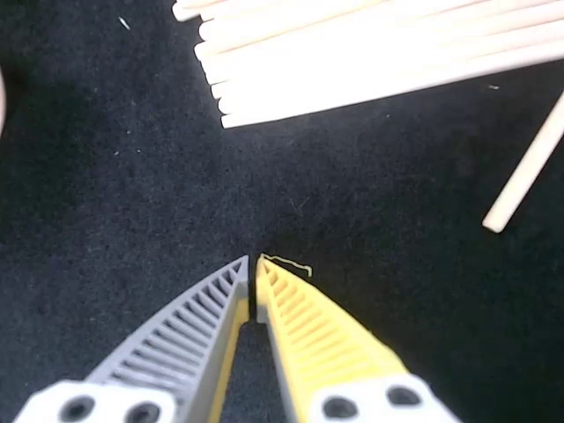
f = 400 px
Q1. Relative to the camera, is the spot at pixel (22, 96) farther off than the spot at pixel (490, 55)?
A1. yep

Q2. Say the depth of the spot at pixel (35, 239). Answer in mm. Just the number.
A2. 141

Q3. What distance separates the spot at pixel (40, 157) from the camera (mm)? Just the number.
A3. 142

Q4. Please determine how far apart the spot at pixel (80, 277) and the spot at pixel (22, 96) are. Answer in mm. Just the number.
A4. 68

